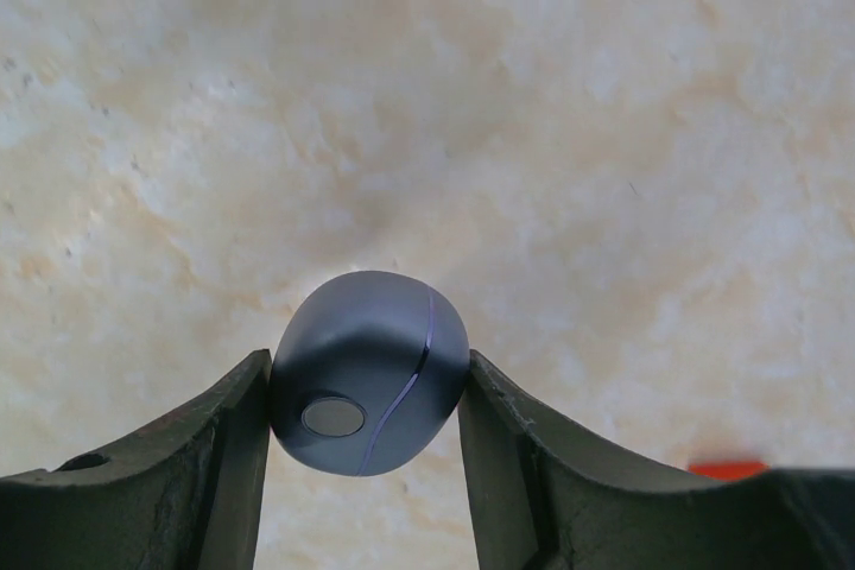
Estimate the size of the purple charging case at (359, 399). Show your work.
Real size ≈ 5.5 cm
Endpoints: (334, 473), (403, 275)
Size in pixels = √((403 − 334)² + (473 − 275)²) = 210 px
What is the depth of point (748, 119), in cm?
23.7
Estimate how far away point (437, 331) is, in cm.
12.2
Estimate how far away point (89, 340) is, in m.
0.226
